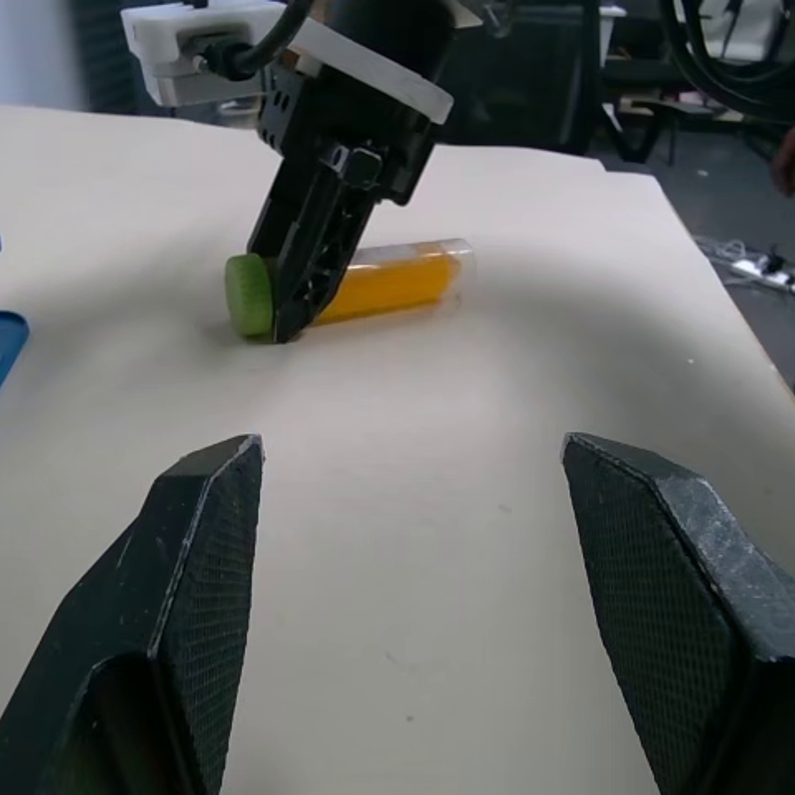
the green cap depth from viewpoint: 26.0 centimeters
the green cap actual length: 3.5 centimeters
